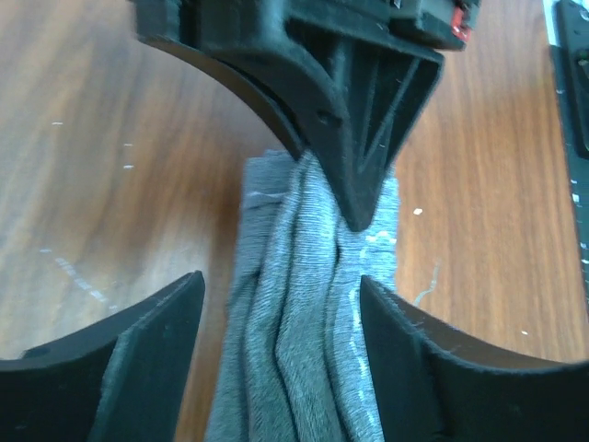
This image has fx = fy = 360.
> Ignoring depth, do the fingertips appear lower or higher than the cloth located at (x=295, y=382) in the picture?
higher
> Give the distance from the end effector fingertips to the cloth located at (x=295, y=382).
roughly 1.5 in
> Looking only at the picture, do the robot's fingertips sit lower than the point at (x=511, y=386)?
no
